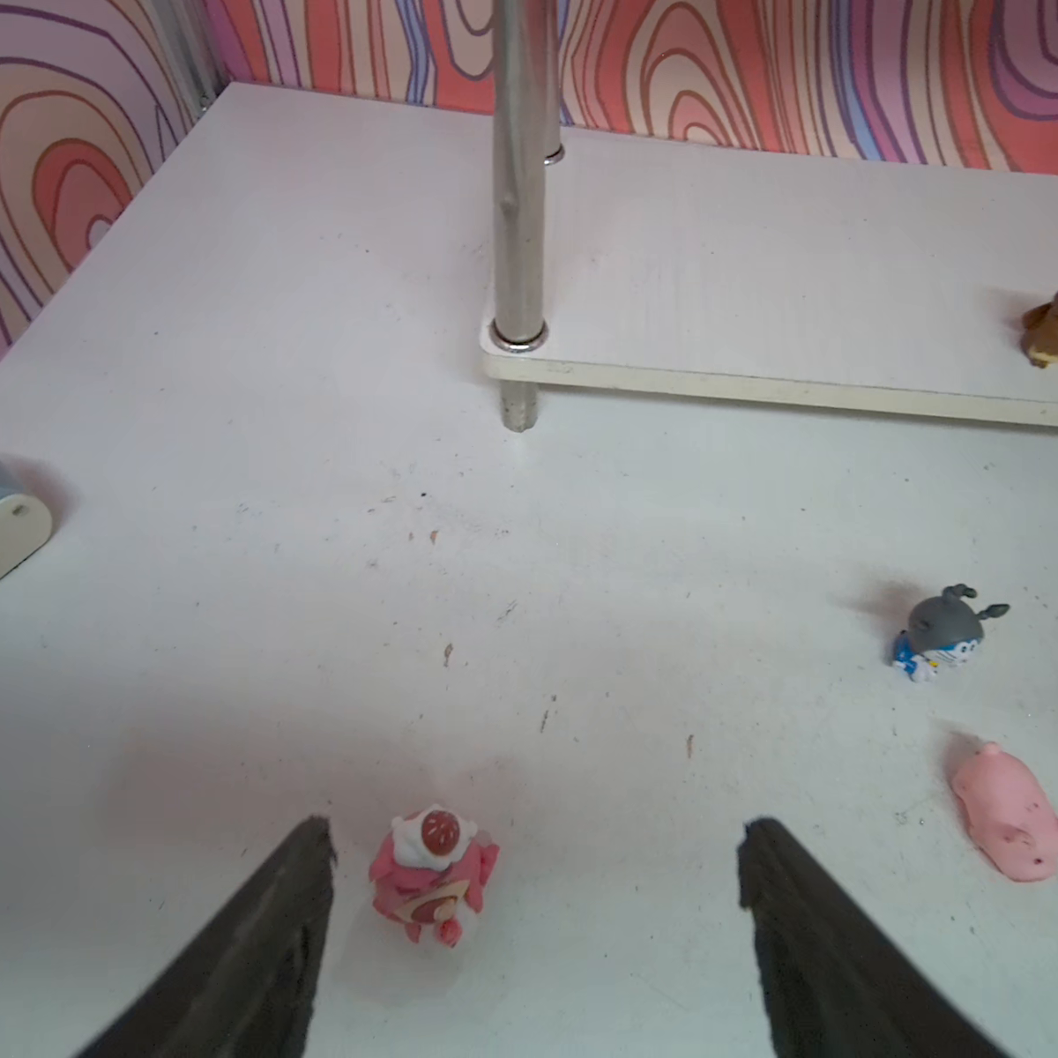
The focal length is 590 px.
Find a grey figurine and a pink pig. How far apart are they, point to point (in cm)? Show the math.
Grey figurine: at (939, 641), depth ≈ 26.8 cm
Pink pig: at (1016, 828), depth ≈ 24.1 cm
Difference in the image plane ≈ 6.7 cm
Depth difference = 26.8 - 24.1 = 2.7 cm
Straight-line distance = sqrt(difference in the image plane^2 + depth difference^2) = sqrt(6.7^2 + 2.7^2) = 7.2 cm
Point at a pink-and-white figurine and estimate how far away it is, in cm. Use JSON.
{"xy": [434, 865], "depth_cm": 20.0}
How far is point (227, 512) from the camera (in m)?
0.329
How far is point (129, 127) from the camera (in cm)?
52.3
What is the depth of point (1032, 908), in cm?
24.8
